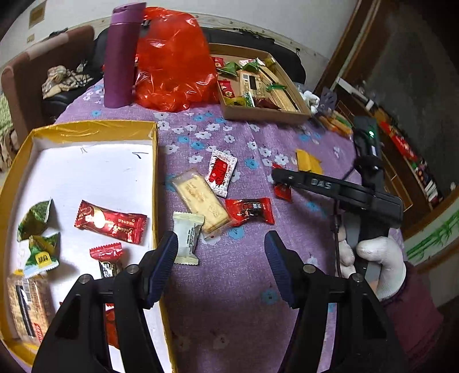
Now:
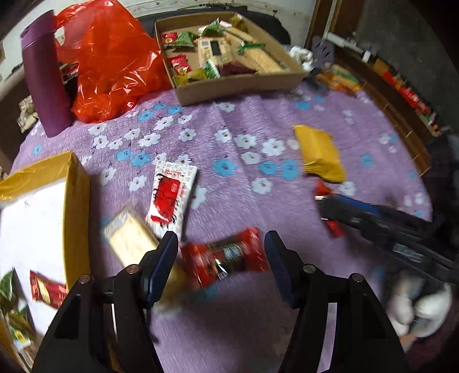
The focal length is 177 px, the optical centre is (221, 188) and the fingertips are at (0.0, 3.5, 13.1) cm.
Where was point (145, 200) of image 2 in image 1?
[201, 170]
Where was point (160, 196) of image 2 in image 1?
[216, 168]
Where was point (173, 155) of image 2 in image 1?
[220, 149]
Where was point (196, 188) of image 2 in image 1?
[234, 170]
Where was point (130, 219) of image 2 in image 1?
[196, 177]
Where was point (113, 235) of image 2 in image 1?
[180, 185]
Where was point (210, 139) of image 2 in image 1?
[244, 145]
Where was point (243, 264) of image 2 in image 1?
[262, 213]
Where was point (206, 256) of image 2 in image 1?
[242, 205]
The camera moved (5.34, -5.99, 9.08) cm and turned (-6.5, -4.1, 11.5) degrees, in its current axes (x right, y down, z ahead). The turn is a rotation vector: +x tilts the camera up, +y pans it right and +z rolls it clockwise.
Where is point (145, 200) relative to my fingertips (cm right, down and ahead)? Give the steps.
Same point in image 1: (201, 170)
Lens distortion: too large to triangulate
Depth by eye ≈ 15.3 cm
Right of the camera ≈ -7.0 cm
Down from the camera ≈ 1.1 cm
Offset = (right, down, depth) − fingertips = (-7.0, 1.1, 15.3) − (0.0, 3.5, 13.1) = (-7.0, -2.4, 2.2) cm
Would closing now pinch that exact spot? no
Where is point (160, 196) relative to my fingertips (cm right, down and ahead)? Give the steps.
Same point in image 1: (216, 168)
Lens distortion: small
Without the rotation = (216, 168) rotated by (6.5, 4.1, -11.5) degrees = (223, 148)
Shift in x = 223 − 160 = 63 px
Pixels from centre = 223 − 221 = 2 px
Depth = (focal length × move right − pixels from centre × move ahead) / shift = (177 × 5.34 − 2 × 9.08) / 63 = (945.18 − 18.16) / 63 = 927.02 / 63 = 14.7 cm
Right of the camera = (x − centre x) × depth / focal length = (160 − 221) × 14.7 / 177 = -5.1 cm
Down from the camera = (y − centre y) × depth / focal length = (196 − 188) × 14.7 / 177 = 0.7 cm
Offset = (right, down, depth) − fingertips = (-5.1, 0.7, 14.7) − (0.0, 3.5, 13.1) = (-5.1, -2.8, 1.6) cm
Would closing now pinch that exact spot? no
